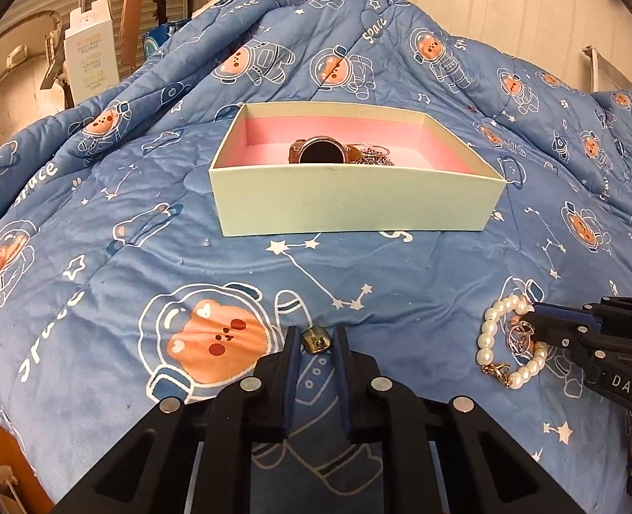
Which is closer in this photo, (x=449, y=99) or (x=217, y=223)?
(x=217, y=223)

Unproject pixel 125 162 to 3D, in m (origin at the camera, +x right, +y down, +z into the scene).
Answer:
(-0.214, -0.108, 0.231)

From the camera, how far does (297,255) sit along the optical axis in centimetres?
15.6

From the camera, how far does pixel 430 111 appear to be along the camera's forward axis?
365 mm

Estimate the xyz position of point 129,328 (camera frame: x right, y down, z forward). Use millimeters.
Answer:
(-96, 36, 109)

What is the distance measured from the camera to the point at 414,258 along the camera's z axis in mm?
159

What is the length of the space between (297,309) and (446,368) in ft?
0.263

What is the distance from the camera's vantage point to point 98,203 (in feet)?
0.586

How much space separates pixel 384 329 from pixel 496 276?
100 millimetres

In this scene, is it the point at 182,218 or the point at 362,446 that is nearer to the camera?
the point at 362,446

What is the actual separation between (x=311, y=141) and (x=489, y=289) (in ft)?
0.539

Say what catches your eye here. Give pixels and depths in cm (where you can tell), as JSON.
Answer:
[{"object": "small gold ring", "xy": [314, 340]}, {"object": "pale green box", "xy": [354, 207], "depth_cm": 16.0}, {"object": "watch", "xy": [322, 151], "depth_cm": 19.4}, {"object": "blue quilt", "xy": [153, 250], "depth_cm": 15.0}]

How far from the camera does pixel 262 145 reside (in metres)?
0.263

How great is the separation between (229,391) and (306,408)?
1.50 inches

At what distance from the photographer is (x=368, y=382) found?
78 mm

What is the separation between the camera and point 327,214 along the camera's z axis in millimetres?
162

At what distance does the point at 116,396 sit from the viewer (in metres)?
0.083

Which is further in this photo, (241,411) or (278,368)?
(278,368)
